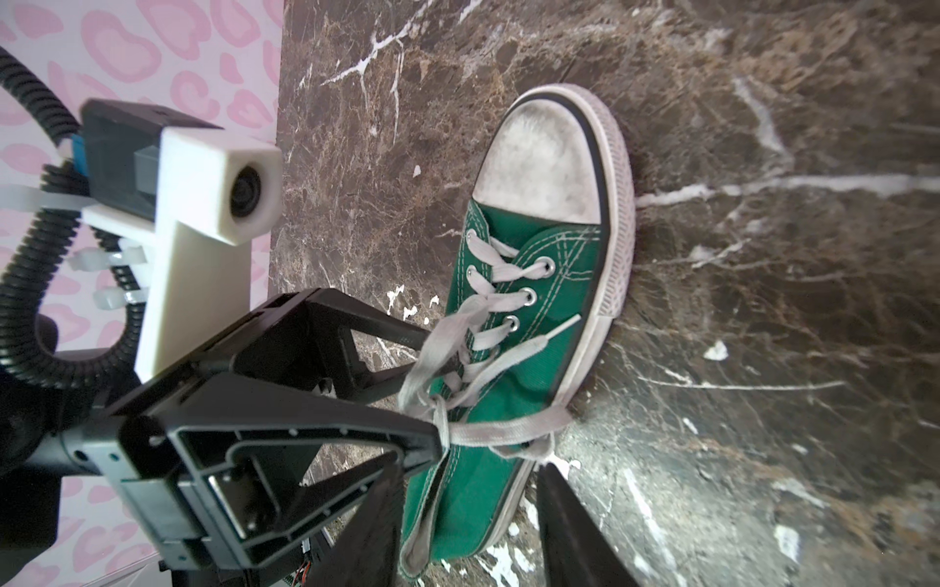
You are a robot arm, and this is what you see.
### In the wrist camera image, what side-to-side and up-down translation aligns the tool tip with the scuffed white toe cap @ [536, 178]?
right 3.3 centimetres; up 6.4 centimetres

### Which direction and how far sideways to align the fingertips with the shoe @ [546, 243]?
right 3.7 centimetres

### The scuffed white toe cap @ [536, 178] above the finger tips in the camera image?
yes

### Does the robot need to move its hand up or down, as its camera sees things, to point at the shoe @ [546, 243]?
up

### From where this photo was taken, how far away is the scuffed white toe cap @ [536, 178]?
14.9 centimetres

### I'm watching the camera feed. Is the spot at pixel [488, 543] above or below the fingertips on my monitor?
below

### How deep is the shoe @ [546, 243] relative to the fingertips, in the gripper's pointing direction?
8.0 centimetres

